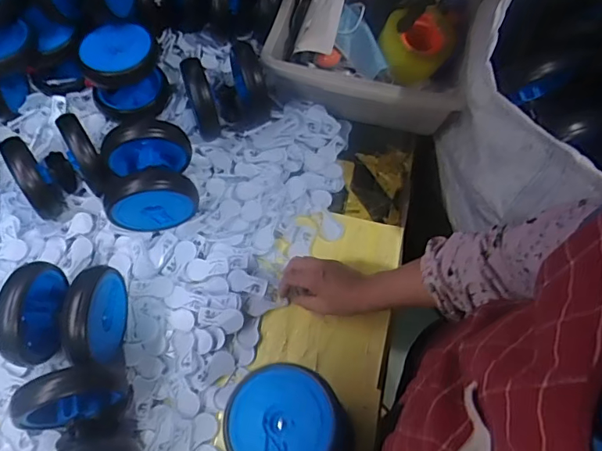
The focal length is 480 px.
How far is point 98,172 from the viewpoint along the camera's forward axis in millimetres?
700

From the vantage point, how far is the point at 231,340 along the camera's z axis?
680mm

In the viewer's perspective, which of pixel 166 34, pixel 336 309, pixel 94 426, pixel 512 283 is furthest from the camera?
pixel 166 34

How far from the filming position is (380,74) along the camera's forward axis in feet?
2.557

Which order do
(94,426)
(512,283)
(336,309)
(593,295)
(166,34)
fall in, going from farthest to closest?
(166,34)
(336,309)
(94,426)
(512,283)
(593,295)

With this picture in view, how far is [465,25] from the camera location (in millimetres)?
820

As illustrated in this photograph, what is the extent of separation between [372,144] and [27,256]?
59.8cm

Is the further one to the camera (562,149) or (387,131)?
(387,131)

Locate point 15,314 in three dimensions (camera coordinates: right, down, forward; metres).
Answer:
(-0.356, 0.111, 0.564)

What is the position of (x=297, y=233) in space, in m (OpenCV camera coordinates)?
(-0.008, 0.012, 0.766)

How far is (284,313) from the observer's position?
71.2 cm

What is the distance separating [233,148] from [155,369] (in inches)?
14.87

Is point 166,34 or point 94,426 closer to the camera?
point 94,426

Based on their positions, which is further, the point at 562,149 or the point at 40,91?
the point at 40,91

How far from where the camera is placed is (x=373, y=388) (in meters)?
0.671

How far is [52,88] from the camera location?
2.798 ft

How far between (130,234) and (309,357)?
0.327 metres

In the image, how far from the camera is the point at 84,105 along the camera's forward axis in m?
0.845

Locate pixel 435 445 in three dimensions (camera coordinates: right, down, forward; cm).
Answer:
(9.7, 16.0, 36.4)

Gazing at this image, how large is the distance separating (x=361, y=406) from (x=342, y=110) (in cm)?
46.6

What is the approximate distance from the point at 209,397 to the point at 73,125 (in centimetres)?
44.7

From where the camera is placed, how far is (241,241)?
0.743 meters

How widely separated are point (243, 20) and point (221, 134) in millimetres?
224
